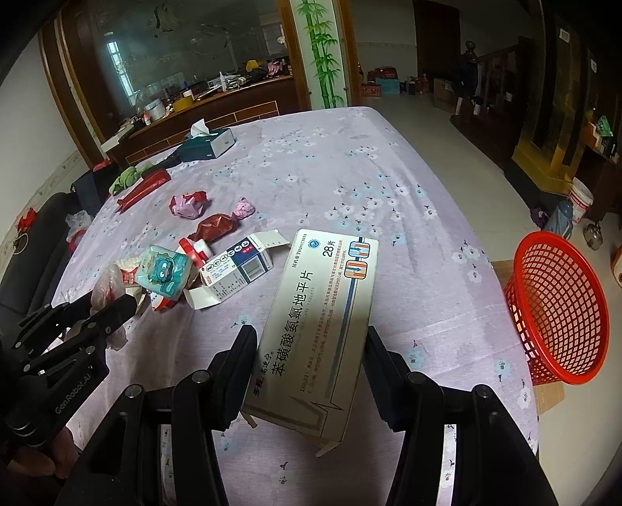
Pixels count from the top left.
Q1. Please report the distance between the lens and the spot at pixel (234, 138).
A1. It's 581 millimetres away.

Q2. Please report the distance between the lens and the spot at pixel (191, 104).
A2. It's 845 millimetres away.

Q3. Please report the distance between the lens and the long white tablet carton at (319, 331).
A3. It's 109 millimetres away.

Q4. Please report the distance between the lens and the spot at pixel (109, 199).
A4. It's 561 millimetres away.

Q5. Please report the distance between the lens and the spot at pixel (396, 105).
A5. It's 2652 millimetres away.

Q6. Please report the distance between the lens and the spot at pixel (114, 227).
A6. It's 440 millimetres away.

